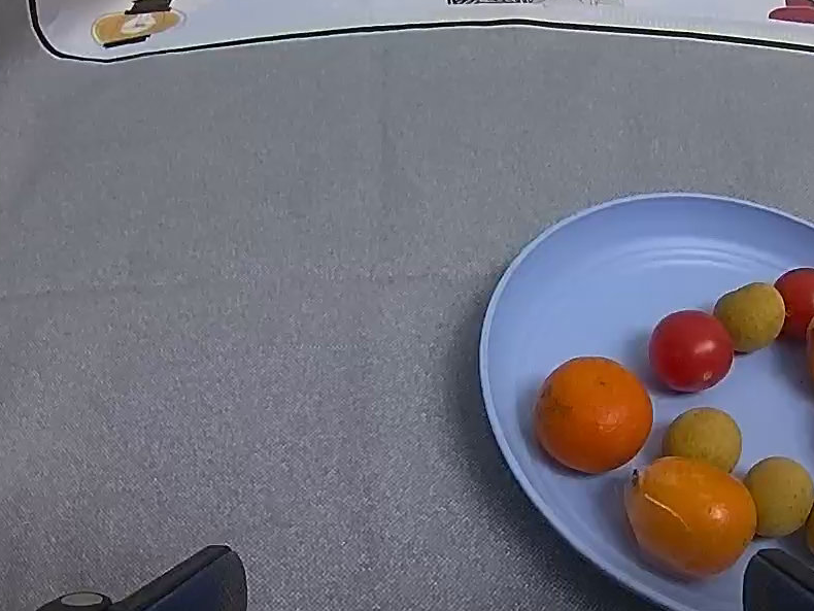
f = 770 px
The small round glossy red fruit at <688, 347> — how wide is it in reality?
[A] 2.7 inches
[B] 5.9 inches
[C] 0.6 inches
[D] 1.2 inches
D

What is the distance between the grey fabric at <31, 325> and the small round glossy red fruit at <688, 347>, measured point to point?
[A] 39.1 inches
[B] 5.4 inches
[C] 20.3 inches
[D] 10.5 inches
D

